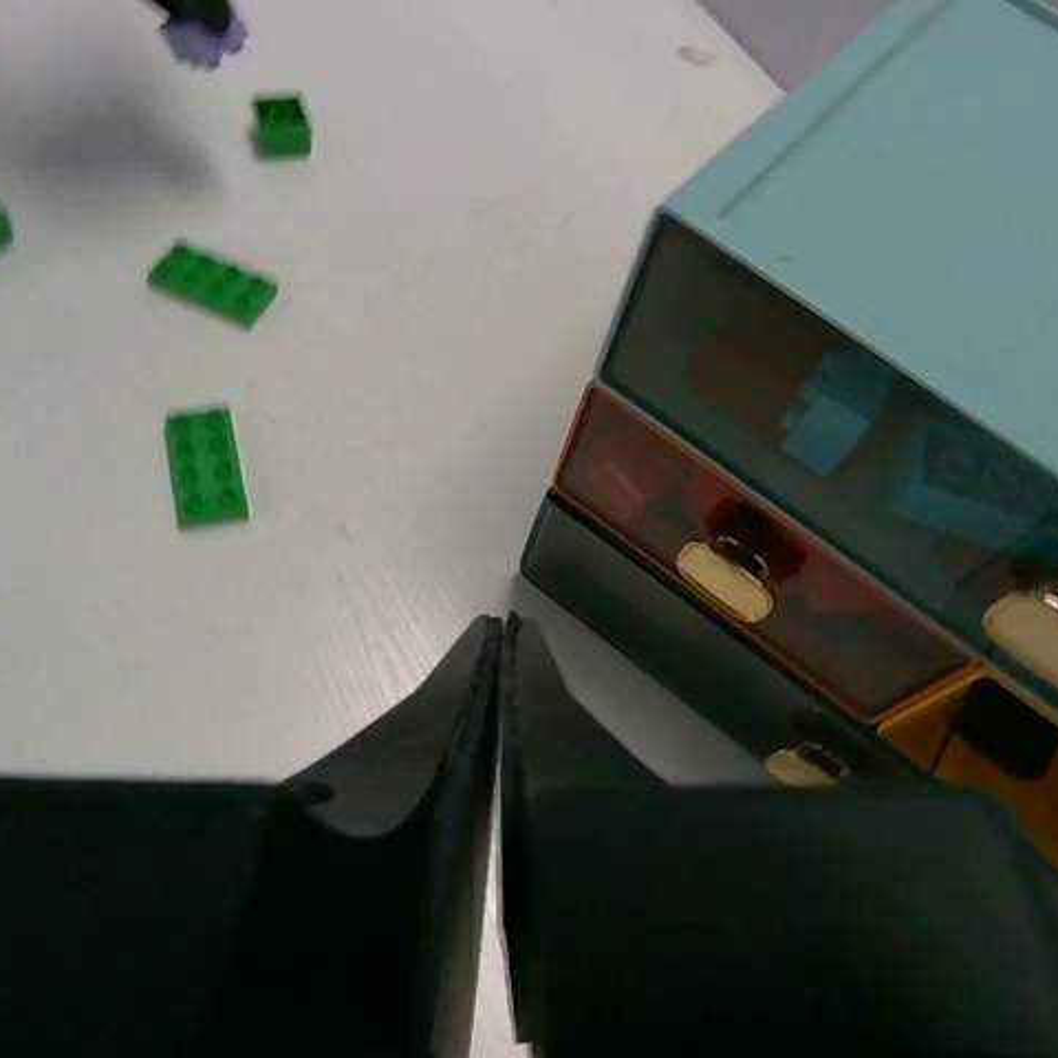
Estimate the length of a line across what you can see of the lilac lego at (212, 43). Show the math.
Physical size ≈ 3.7 cm
Opposite edges: (169, 45), (243, 43)
Size in the image = sqrt((243 - 169)^2 + (45 - 43)^2) = 74 px
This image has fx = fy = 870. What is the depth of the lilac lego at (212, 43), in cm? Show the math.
Distance = focal length * physical size / size in the image = 870 * 3.7 / 74 = 43.5 cm
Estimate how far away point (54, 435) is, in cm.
42.6
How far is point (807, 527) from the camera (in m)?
0.29
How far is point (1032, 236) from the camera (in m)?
0.27
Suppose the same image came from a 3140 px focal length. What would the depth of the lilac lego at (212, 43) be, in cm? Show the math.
Distance = focal length * physical size / size in the image = 3140 * 3.7 / 74 = 157.0 cm
